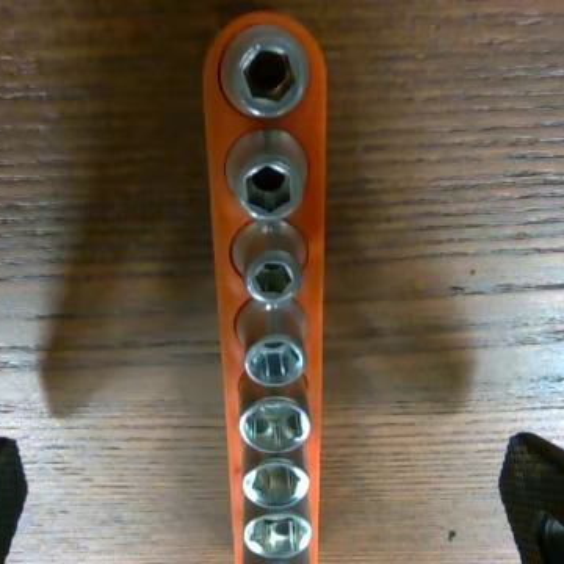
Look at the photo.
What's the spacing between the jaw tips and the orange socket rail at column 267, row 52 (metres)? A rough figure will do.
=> My estimate: 0.07 metres.
